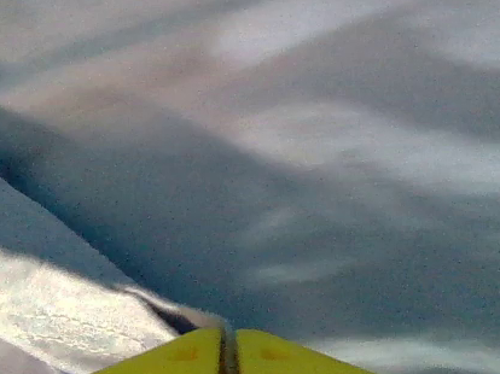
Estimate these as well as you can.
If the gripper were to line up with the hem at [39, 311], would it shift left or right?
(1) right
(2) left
2

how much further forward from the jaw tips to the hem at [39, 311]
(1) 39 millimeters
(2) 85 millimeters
1

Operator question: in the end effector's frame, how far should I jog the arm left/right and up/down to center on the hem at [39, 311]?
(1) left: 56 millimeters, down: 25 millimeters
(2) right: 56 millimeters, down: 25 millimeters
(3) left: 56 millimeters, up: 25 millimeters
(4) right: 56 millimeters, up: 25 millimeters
1

